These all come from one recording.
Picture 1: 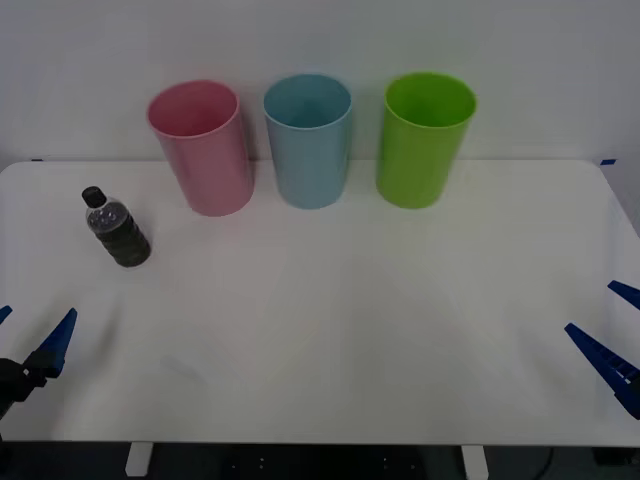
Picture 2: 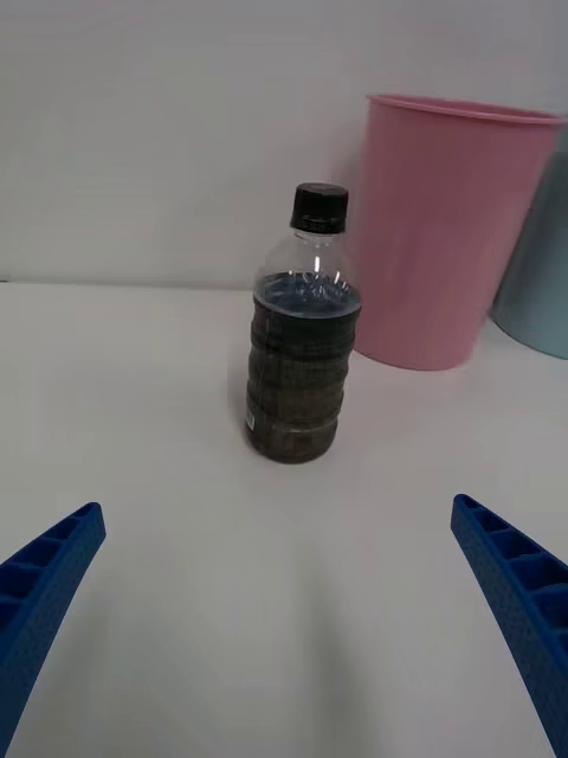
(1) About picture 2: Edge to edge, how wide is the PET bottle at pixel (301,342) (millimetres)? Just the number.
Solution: 64
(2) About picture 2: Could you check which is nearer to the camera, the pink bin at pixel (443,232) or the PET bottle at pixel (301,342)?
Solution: PET bottle
